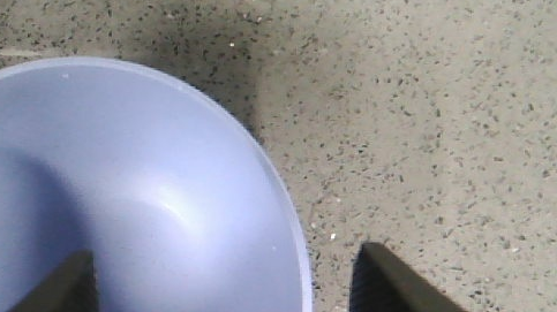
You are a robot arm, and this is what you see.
How far would my fingertips travel in a straight line to get to the light blue bowl located at <54, 158>? Reply in plain English. The light blue bowl located at <54, 158> lies roughly 13.5 centimeters from the fingertips.
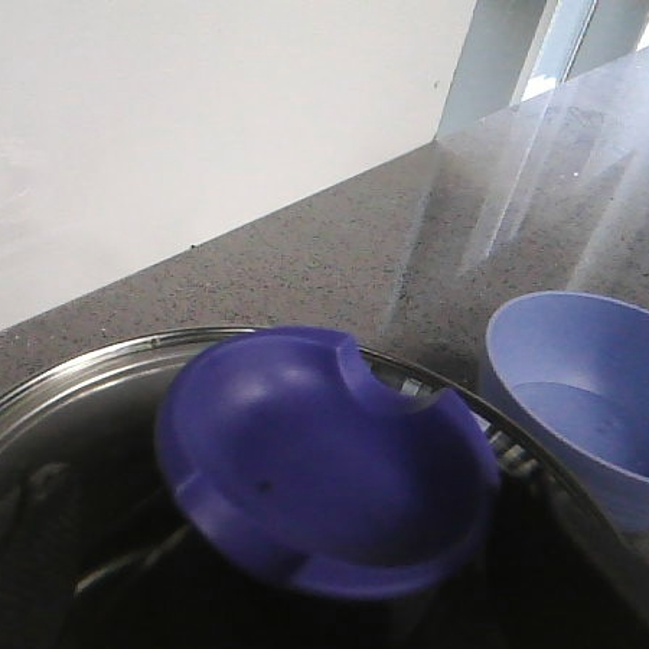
How far would my fingertips travel in a straight line to get to the light blue bowl located at <643, 410>? Reply in plain English. The light blue bowl located at <643, 410> lies roughly 36.9 centimeters from the fingertips.
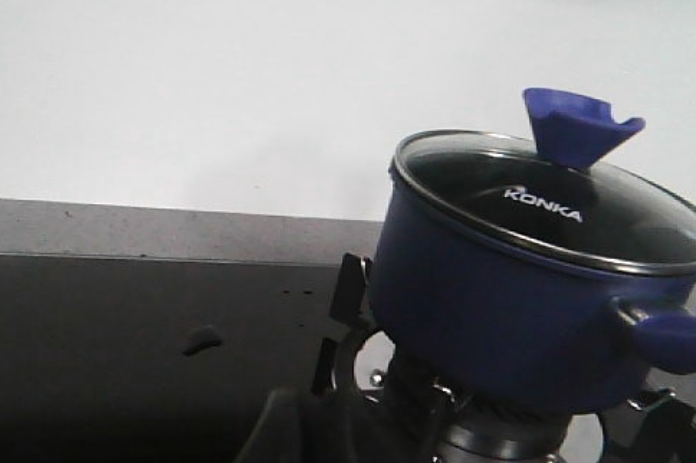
How far would my fingertips travel in a straight line to get to the blue knob located at <575, 131>? Reply in plain English. The blue knob located at <575, 131> lies roughly 26.2 centimeters from the fingertips.
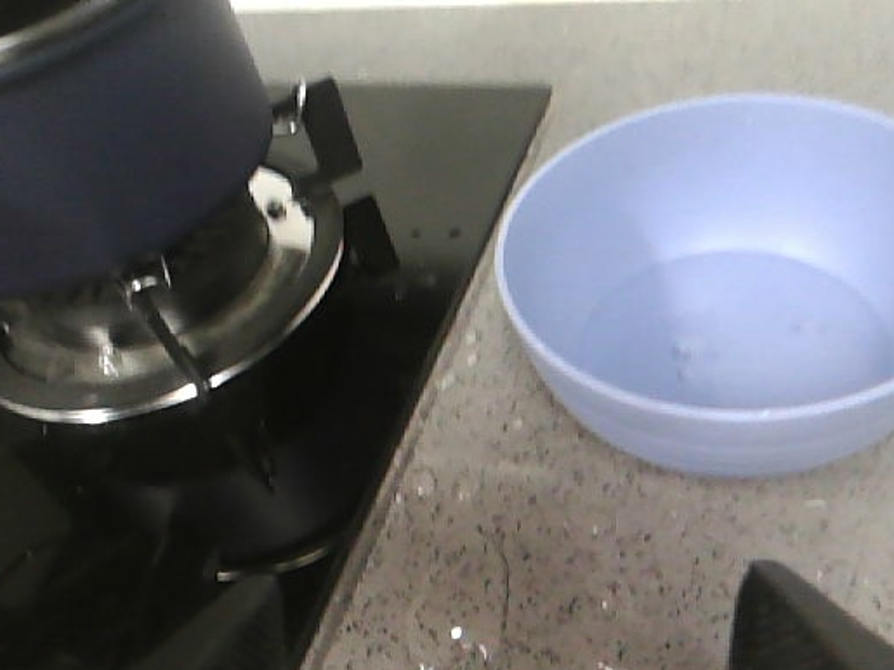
How far would my fingertips travel in a straight line to get to the light blue bowl located at <745, 282>? Reply in plain English. The light blue bowl located at <745, 282> lies roughly 23.6 centimeters from the fingertips.
